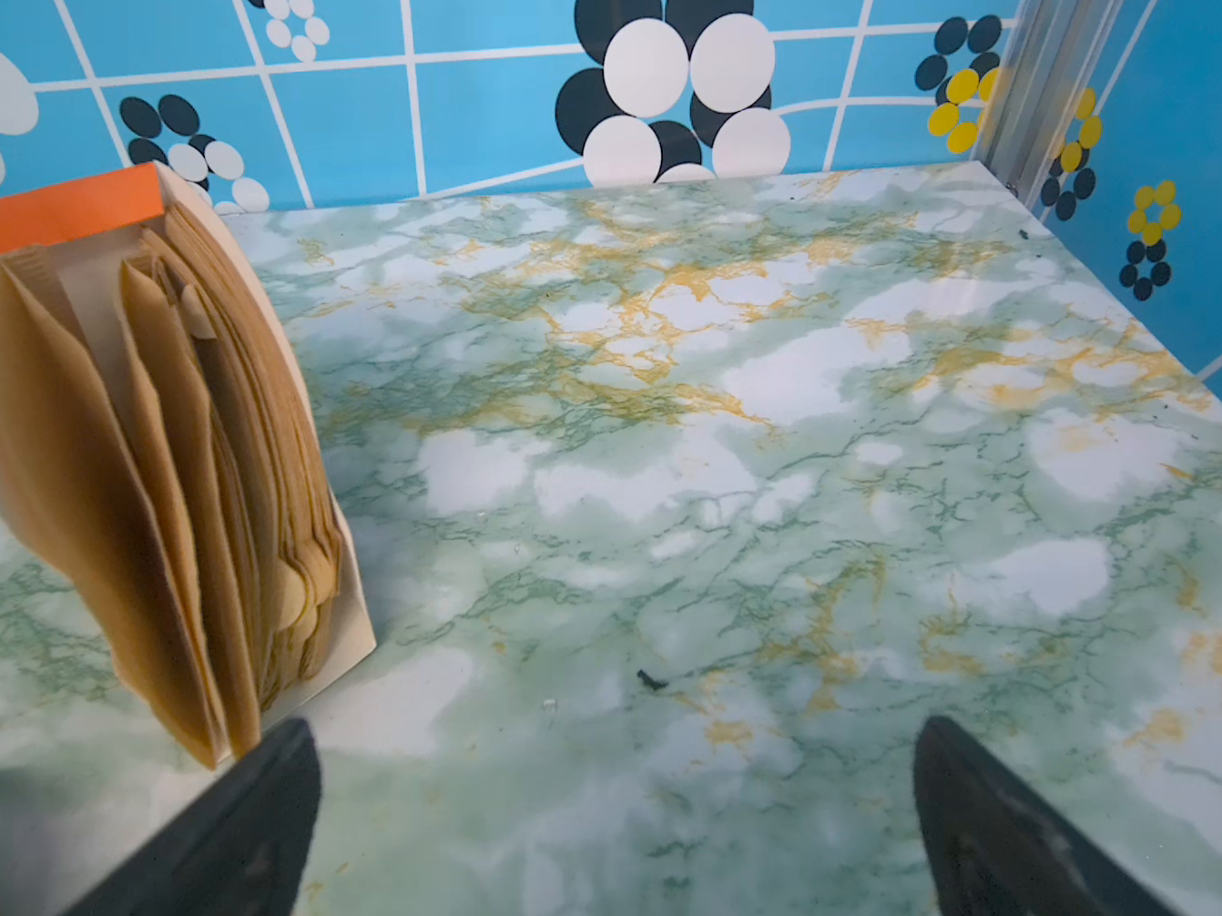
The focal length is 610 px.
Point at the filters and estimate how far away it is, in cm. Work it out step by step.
Position in the image: (145, 476)
Opposite edges: (28, 193), (274, 706)
Apparent span = √((274 - 28)² + (706 - 193)²) = 569 px
Real span ≈ 15.2 cm
Depth = focal length · real span / apparent span = 610 · 15.2 / 569 = 16.3 cm
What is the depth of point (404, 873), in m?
0.155
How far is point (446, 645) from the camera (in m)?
0.196
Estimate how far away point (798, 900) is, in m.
0.148
